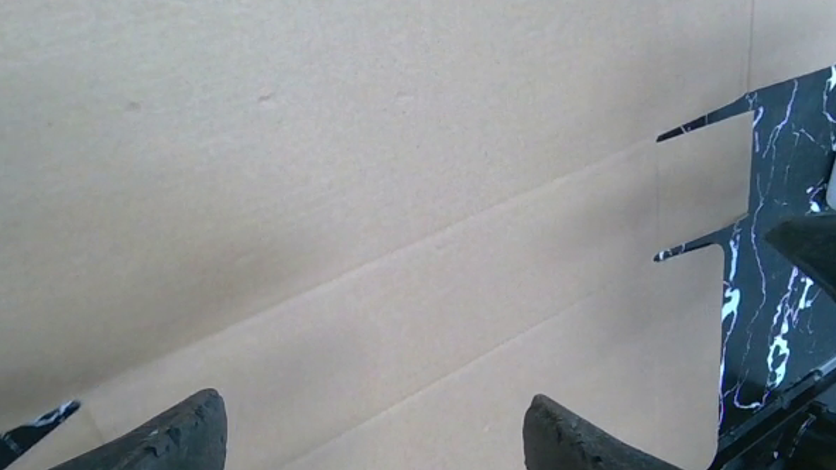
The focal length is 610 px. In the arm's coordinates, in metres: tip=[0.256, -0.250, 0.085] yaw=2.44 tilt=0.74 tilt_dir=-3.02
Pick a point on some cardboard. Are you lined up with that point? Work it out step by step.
Cardboard: at (336, 192)
Going straight down, the gripper lands at: (267, 319)
Offset right in the picture ≈ 0.026 m
Offset up in the picture ≈ 0.040 m
Picture right, in the arm's axes = (cos(yaw), sin(yaw)) = (cos(2.44), sin(2.44)) = (-0.764, 0.645)
Picture up, in the arm's axes = (-sin(yaw), cos(yaw)) = (-0.645, -0.764)
Move = offset right × picture right + offset up × picture up = 0.026 × (-0.764, 0.645) + 0.040 × (-0.645, -0.764) = (-0.046, -0.014) m
New position = tip + move = (0.256, -0.250) + (-0.046, -0.014) = (0.210, -0.264) m
Distance to move = √((-0.046)² + (-0.014)²) = 0.048 m
Lined up (within 0.02 m)? 0.048 ≥ 0.02, so no
